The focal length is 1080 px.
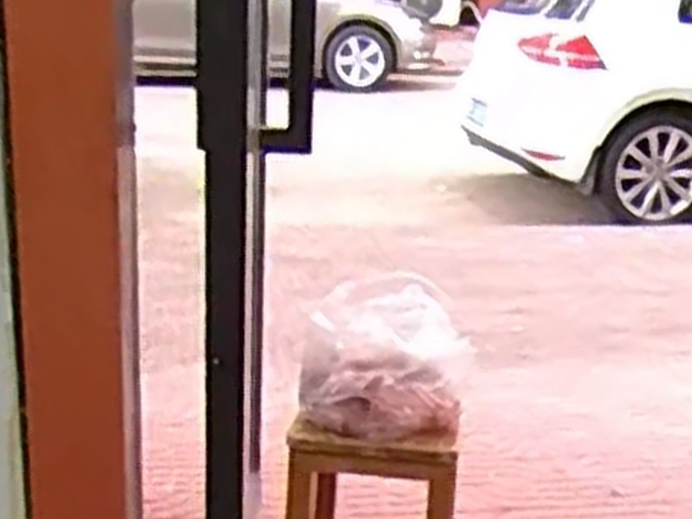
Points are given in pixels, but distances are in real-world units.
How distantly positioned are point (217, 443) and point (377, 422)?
42.9cm

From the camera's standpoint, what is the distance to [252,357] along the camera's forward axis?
1.822 meters

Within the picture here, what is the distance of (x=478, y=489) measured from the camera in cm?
197.3

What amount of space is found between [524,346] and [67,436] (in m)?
2.208

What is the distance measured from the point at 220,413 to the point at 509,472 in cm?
126.2

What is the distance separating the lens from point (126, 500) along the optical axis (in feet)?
2.826

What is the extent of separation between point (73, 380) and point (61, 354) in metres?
0.022

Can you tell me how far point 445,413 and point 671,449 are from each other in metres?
1.088

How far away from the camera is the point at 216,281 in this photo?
3.019 ft

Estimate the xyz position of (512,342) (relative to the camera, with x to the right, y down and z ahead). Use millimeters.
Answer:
(453, 226, 2929)

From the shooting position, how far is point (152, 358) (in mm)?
2560

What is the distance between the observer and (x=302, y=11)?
1.644m

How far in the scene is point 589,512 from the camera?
1959 millimetres

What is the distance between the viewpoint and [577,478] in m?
2.099

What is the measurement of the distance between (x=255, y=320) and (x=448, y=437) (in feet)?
1.831

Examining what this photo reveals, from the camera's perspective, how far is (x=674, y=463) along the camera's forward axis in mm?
2198

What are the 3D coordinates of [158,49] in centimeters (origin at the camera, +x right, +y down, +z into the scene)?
(-39.6, -44.2, 237.3)

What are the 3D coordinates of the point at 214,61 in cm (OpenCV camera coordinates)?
(-14.3, -21.4, 121.8)
